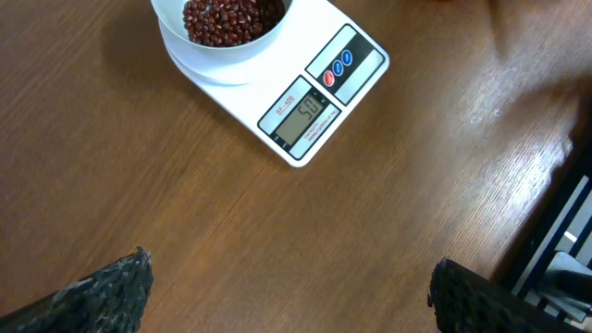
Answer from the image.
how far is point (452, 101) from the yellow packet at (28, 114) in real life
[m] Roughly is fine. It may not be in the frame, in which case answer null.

null

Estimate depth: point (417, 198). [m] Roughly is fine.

Approx. 0.31 m

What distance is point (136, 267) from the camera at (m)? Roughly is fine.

Approx. 0.09 m

